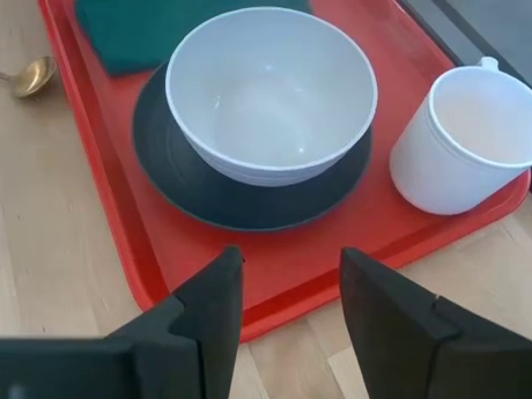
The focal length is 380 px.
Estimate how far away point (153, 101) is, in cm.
32.1
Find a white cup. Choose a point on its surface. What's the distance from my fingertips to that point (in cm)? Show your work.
Where the fingertips would meet: pixel (290, 271), depth ≈ 10.9 cm
White cup: pixel (480, 132), depth ≈ 26.9 cm
Forward = object depth - fingertip depth = 26.9 - 10.9 = 16.0 cm
Right of the fingertips ≈ 15.3 cm
Down from the fingertips ≈ -7.3 cm
Straight-line distance = √(forward² + right² + down²) = √(16.0² + 15.3² + (-7.3)²) = 23.3 cm
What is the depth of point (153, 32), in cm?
39.2
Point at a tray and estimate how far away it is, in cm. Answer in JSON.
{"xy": [169, 244], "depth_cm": 29.6}
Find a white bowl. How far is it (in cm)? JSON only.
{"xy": [272, 93], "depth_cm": 33.0}
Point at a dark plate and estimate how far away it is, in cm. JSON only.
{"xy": [230, 204], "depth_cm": 28.8}
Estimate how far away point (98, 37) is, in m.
0.38
